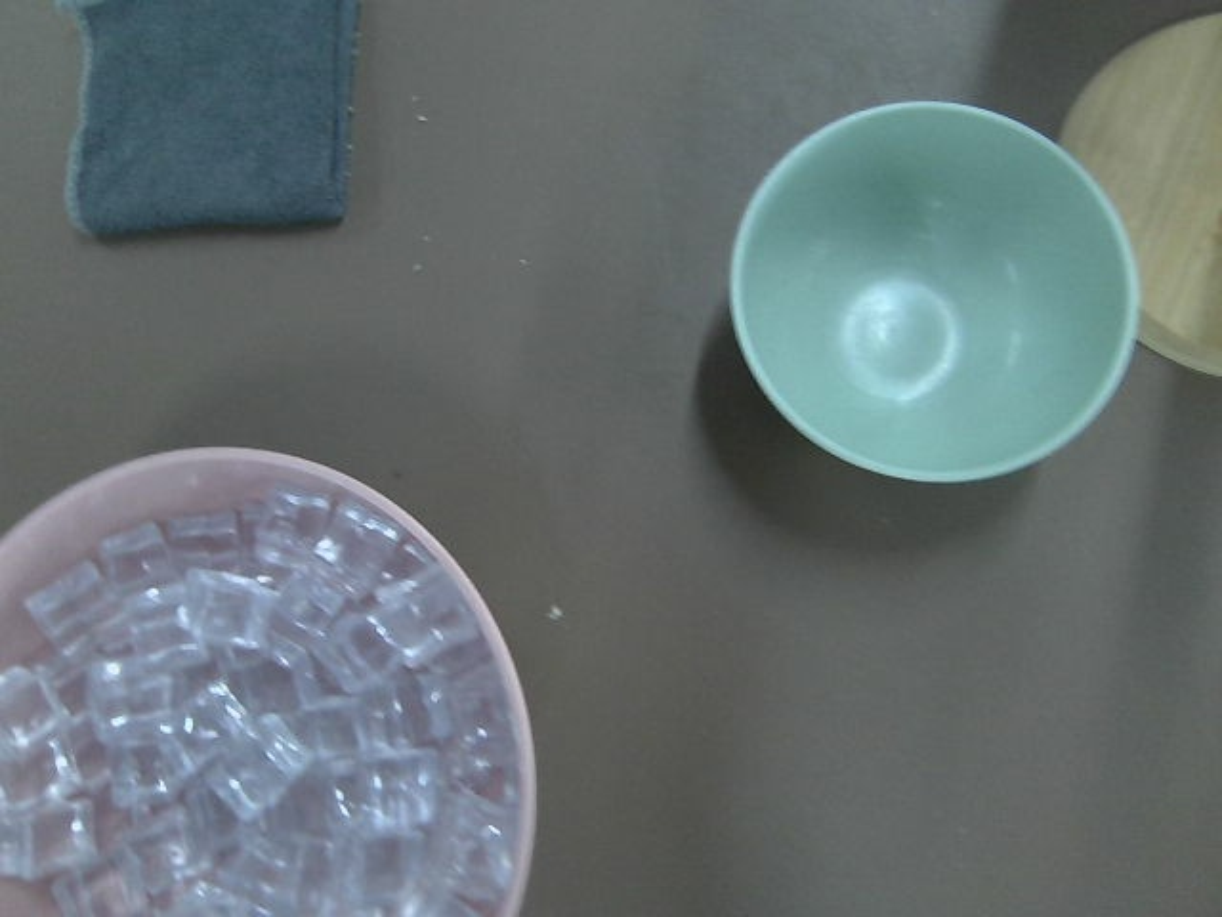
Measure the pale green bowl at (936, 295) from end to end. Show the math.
Actual size ≈ 13.6 cm
Edge pixels: (732, 292), (1137, 292)
Size in the image = 1137 - 732 = 405 px
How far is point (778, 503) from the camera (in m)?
0.350
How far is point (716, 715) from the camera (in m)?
0.339
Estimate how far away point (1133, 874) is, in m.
0.317
